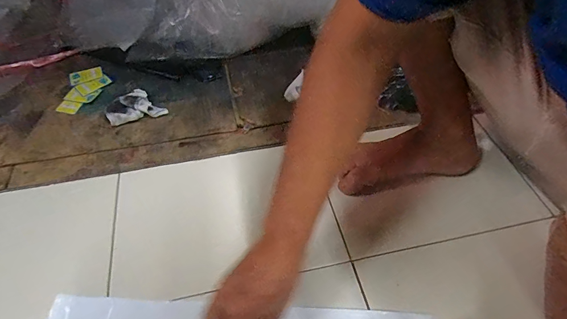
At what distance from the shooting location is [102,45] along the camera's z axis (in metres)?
0.69

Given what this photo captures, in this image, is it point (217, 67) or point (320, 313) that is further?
point (217, 67)

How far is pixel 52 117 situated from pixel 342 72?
1.770 ft

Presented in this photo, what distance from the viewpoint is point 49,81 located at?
66.9 centimetres

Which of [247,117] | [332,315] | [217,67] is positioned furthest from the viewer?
[217,67]

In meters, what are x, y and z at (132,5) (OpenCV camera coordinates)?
(-0.295, -0.302, 0.684)

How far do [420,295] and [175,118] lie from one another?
463 mm

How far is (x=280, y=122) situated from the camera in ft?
1.96

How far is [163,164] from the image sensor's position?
1.815ft

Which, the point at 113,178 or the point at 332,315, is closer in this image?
the point at 332,315

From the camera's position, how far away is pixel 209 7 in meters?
0.66

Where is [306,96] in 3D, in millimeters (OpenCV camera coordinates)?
(23, -62, 345)

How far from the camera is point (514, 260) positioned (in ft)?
1.53

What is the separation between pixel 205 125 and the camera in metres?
0.59

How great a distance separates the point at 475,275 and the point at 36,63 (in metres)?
0.84

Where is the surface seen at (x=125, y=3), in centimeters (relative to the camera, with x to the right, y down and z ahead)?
(-31.0, -30.6, 68.5)

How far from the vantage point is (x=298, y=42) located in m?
0.70

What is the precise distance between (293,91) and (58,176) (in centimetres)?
39.5

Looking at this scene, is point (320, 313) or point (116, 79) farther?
point (116, 79)

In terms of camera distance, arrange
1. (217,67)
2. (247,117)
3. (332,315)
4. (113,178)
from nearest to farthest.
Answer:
(332,315)
(113,178)
(247,117)
(217,67)

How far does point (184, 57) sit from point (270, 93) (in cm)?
19.9

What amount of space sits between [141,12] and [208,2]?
13.7cm

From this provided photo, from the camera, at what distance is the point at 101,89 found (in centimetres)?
64.3
